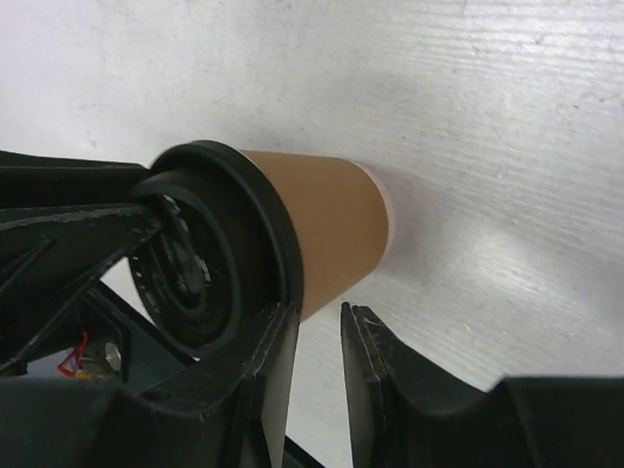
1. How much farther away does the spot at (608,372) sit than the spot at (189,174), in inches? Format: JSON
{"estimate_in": 1.0}
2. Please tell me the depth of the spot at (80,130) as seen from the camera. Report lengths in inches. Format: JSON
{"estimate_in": 17.2}
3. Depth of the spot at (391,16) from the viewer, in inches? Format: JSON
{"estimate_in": 8.3}
